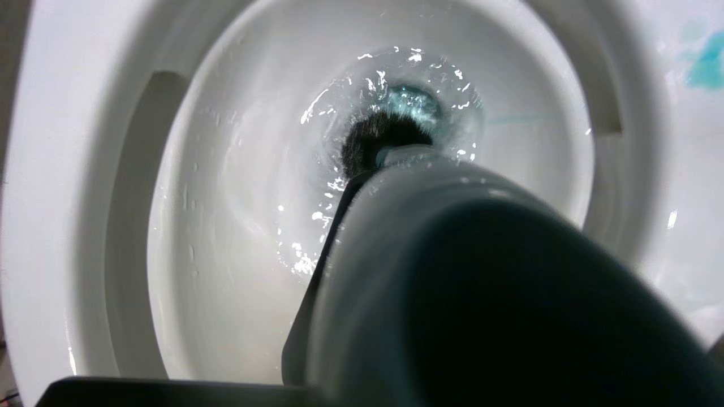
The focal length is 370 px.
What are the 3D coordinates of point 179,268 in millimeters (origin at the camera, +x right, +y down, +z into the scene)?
(-146, 52, 285)

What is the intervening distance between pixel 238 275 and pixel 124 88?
18.4 centimetres

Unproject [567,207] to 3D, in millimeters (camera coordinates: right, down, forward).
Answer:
(137, 4, 245)

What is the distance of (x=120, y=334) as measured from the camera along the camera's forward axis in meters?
0.23

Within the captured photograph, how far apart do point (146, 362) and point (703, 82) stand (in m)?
0.35

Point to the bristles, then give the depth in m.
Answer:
(367,142), 0.342 m

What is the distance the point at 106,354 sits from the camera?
0.22 m

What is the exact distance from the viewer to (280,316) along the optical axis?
34.1cm

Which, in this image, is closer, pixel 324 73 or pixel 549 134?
pixel 549 134

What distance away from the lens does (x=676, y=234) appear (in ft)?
0.56

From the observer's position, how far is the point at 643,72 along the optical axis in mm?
165

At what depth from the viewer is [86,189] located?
0.20 meters

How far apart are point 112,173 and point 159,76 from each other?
6.3cm

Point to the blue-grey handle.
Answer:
(453,254)

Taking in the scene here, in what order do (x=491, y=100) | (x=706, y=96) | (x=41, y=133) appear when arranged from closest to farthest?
(x=706, y=96), (x=41, y=133), (x=491, y=100)

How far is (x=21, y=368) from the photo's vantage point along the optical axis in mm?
212

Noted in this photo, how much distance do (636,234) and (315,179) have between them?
0.814 feet

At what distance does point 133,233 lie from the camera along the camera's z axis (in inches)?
9.76

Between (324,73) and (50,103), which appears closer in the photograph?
(50,103)
